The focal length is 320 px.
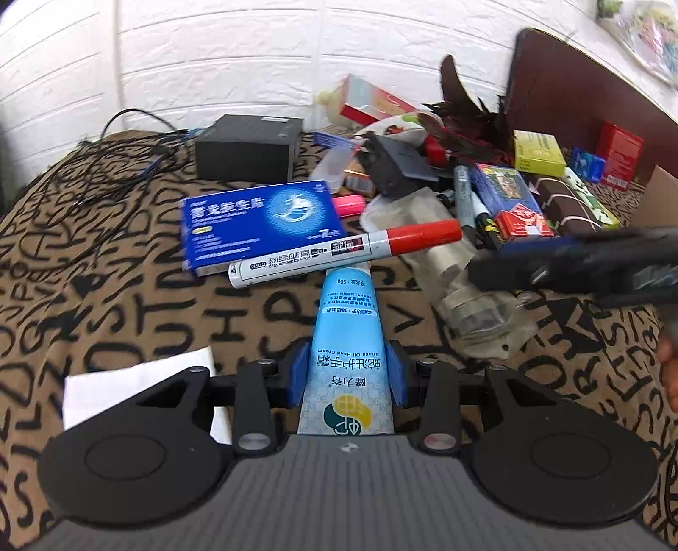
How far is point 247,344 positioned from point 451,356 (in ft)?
0.421

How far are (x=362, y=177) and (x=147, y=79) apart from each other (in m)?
0.496

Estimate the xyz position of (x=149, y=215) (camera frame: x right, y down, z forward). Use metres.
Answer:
(-0.207, -0.061, 0.278)

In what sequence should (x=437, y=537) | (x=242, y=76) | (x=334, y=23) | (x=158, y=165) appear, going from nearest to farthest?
(x=437, y=537)
(x=158, y=165)
(x=334, y=23)
(x=242, y=76)

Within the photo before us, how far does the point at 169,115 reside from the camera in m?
0.489

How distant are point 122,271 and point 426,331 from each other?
0.815 ft

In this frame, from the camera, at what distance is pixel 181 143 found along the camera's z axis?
406mm

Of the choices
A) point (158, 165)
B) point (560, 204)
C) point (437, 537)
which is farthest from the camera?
point (158, 165)

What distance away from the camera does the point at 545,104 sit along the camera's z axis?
0.459 m

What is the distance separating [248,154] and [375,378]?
0.295m

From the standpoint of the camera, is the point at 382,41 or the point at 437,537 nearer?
the point at 437,537

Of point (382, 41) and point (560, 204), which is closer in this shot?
point (560, 204)

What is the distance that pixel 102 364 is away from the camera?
156 mm

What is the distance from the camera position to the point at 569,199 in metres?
0.312

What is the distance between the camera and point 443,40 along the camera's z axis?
0.416 metres

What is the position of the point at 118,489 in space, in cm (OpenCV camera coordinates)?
(-4.2, 3.9, 3.6)

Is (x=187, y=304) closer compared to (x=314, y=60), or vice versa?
(x=187, y=304)

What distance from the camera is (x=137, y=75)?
0.422 m

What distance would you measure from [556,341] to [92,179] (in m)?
0.578

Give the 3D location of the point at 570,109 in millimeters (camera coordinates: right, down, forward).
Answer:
(437, -328, 453)

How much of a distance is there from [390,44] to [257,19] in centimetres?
23.0

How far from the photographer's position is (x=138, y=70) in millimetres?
416

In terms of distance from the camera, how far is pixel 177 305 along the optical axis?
0.658 ft
